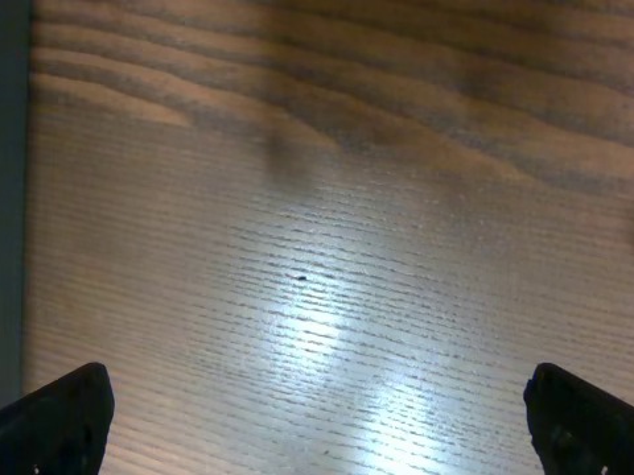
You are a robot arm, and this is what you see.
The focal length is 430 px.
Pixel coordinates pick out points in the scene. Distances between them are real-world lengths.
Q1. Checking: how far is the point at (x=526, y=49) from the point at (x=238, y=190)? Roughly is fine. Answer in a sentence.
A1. distance from the point at (x=526, y=49) to the point at (x=238, y=190) is roughly 12 centimeters

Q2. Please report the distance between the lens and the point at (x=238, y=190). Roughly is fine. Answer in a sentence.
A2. The point at (x=238, y=190) has a depth from the camera of 18 centimeters.

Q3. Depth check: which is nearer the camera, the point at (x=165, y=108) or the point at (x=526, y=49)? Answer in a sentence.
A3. Measured from the camera, the closer of the point at (x=165, y=108) and the point at (x=526, y=49) is the point at (x=526, y=49).

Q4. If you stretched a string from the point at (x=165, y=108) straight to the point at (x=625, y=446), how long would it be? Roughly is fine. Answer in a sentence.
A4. Taking depth into account, the point at (x=165, y=108) and the point at (x=625, y=446) are 18 centimeters apart.

